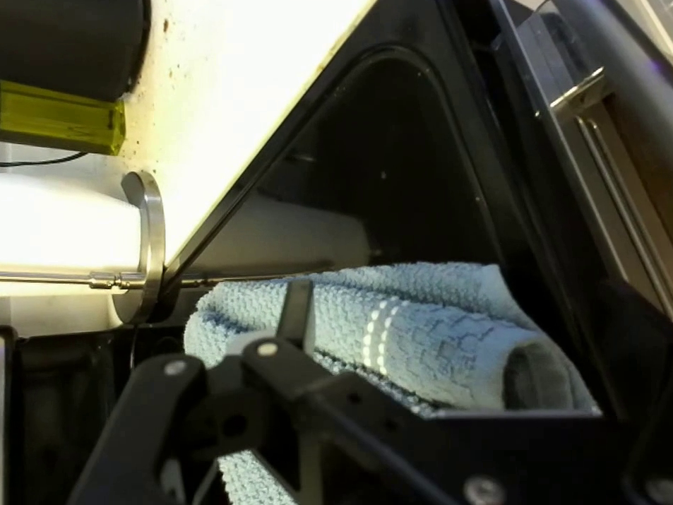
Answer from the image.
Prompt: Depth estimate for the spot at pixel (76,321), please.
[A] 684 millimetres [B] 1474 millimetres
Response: A

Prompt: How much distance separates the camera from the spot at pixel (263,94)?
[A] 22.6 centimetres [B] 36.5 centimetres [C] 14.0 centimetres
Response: B

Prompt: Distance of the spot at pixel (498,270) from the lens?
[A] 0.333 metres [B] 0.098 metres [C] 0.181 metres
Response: C

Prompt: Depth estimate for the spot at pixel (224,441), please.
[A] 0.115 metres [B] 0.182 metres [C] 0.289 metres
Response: A

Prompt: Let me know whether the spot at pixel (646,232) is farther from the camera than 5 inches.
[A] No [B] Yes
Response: B

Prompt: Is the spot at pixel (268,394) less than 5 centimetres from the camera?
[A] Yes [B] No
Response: B

